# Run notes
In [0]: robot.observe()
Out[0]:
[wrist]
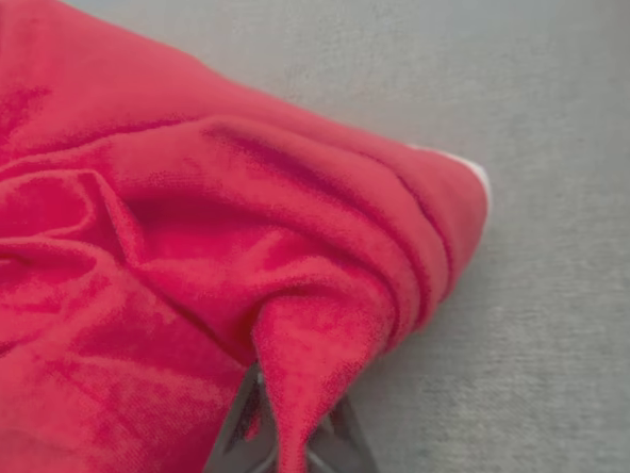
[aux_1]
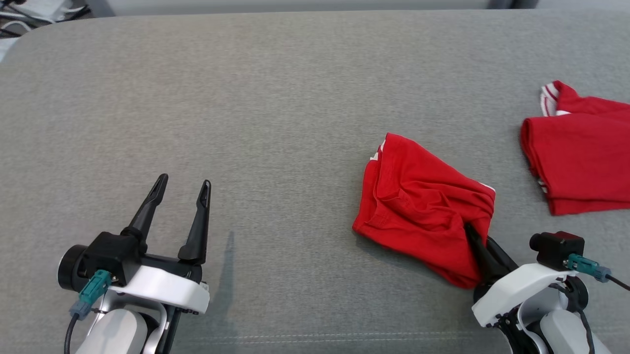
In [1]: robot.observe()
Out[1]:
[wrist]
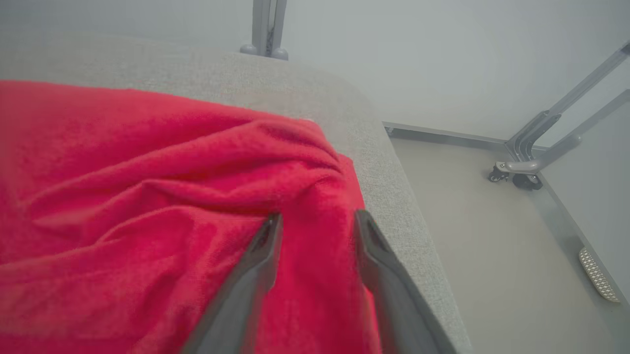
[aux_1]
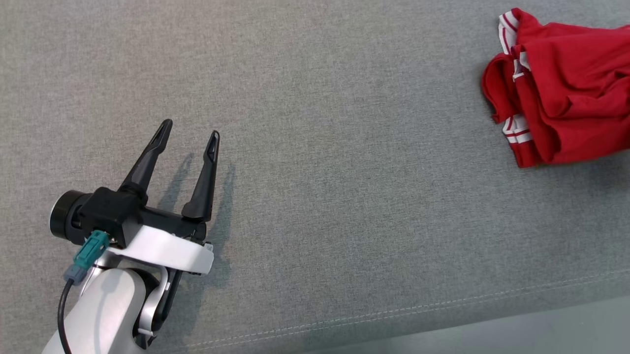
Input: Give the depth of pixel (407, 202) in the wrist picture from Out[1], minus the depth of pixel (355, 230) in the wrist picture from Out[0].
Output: 117 mm
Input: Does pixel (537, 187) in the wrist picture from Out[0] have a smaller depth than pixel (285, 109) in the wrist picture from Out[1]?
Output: yep
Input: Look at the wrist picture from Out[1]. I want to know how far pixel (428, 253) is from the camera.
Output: around 187 mm
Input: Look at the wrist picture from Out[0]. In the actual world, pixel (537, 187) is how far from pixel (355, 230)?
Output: around 64 mm
